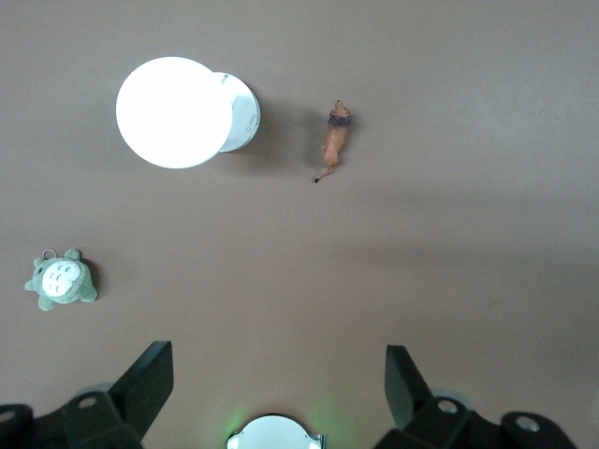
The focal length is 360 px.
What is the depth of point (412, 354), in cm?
68.4
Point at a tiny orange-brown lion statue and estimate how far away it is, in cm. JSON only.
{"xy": [340, 121], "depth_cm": 52.4}
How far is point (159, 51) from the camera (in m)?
0.567
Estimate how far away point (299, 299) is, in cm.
66.3
